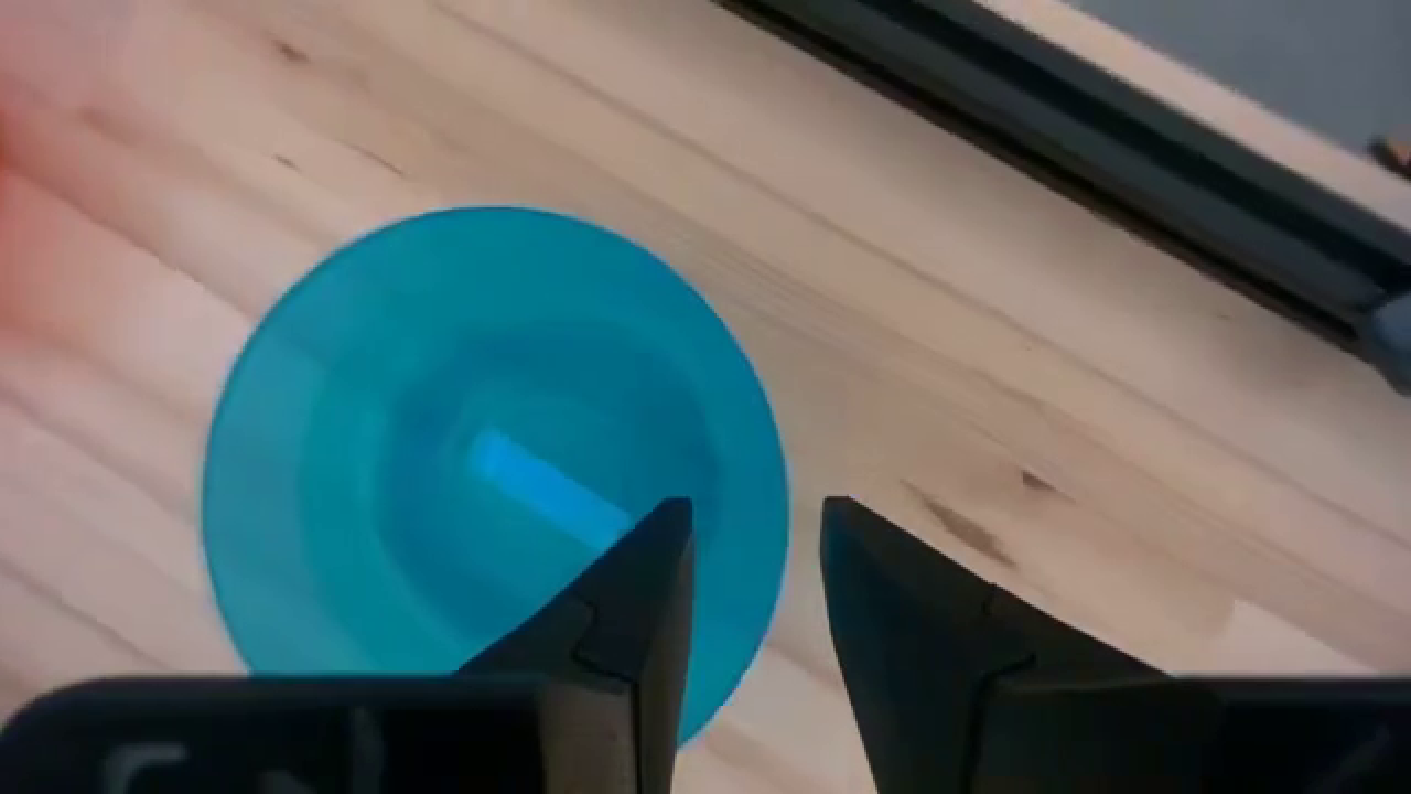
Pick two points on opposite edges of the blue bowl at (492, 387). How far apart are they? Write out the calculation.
True span ~ 15.5 cm
Opposite edges: (216, 412), (786, 504)
Span in the image = sqrt((786 - 216)**2 + (504 - 412)**2) = 577 px
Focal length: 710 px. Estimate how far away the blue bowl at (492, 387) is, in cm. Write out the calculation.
Depth = focal length * true span / span in the image = 710 * 15.5 / 577 = 19.1 cm
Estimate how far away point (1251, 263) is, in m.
0.161
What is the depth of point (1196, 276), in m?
0.174
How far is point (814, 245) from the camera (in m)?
0.181
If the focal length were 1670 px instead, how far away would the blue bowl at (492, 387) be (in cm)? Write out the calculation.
Depth = focal length * true span / span in the image = 1670 * 15.5 / 577 = 44.9 cm
